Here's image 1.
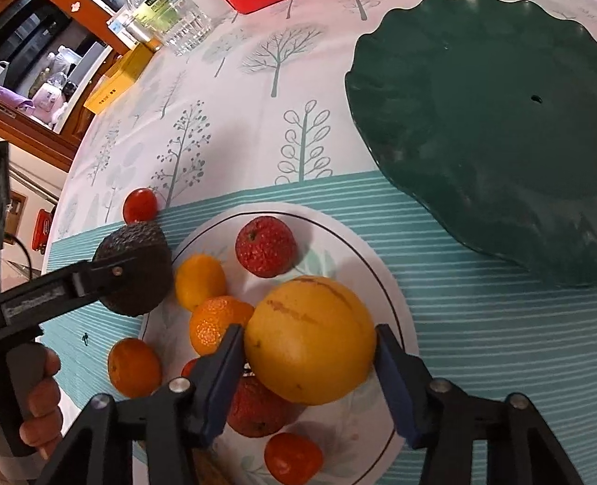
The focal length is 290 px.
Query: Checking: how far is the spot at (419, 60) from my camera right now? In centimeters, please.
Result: 15.2 centimeters
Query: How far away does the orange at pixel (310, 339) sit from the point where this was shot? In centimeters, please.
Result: 9.2 centimeters
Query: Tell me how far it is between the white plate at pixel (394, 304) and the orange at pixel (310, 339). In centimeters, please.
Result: 5.7 centimeters
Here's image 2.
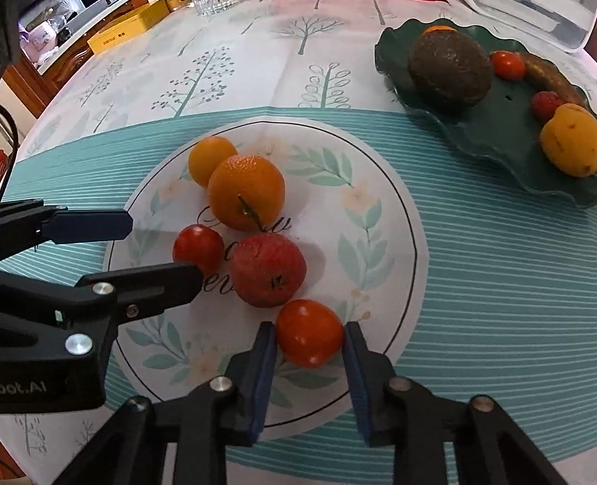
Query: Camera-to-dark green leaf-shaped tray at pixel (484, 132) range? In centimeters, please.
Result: 15.9 centimeters
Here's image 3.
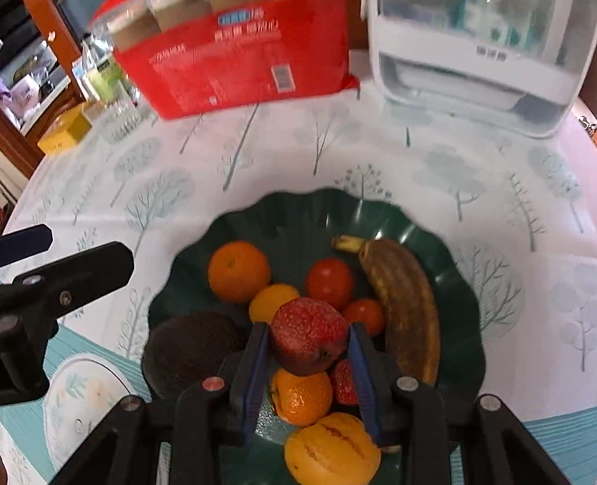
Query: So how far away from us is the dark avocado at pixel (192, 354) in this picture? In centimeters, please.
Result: 14.6 centimeters
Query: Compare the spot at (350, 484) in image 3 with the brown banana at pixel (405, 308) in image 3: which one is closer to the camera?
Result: the spot at (350, 484) in image 3
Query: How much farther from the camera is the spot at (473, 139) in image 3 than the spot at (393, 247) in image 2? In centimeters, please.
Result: 11.7 centimeters
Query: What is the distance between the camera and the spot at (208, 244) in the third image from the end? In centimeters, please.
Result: 19.2 centimeters
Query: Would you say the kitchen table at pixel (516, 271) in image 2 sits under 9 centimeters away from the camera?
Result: no
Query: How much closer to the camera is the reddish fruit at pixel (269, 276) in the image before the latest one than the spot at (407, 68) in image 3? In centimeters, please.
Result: 14.0 centimeters
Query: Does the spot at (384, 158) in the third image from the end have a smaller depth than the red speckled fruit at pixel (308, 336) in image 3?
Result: no
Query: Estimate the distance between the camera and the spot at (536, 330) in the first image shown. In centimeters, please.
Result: 9.4 centimeters
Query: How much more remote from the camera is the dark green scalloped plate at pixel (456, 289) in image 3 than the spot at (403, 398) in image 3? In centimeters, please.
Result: 9.9 centimeters
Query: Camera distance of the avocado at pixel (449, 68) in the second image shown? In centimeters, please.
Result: 13.2 centimeters
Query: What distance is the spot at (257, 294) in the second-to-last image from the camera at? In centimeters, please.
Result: 12.0 centimeters
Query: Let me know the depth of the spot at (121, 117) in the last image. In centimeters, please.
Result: 37.8 centimeters
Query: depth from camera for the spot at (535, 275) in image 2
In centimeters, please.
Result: 12.1 centimeters
